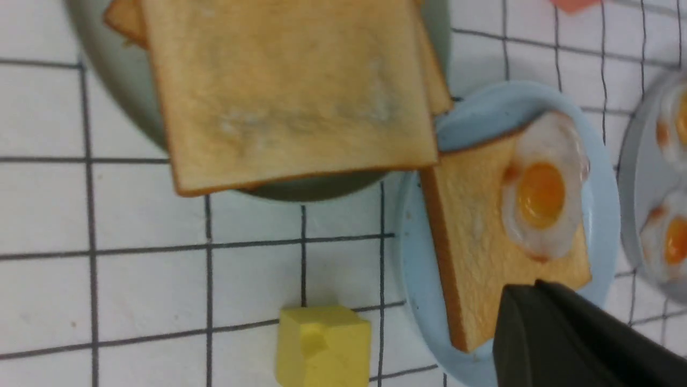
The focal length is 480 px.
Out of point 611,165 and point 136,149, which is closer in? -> Of point 611,165 and point 136,149, the camera is closer to point 136,149.
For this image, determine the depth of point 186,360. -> The camera is separated from point 186,360 by 22.2 cm.
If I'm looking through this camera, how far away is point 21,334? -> From where the picture was taken, point 21,334 is about 19.0 cm away.
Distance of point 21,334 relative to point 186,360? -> The estimated distance from point 21,334 to point 186,360 is 6.6 cm.
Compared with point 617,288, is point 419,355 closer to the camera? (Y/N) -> Y.
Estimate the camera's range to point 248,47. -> From the lens, point 248,47 is about 17.9 cm away.
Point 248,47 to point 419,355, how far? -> Going straight from point 248,47 to point 419,355 covers 20.4 cm.
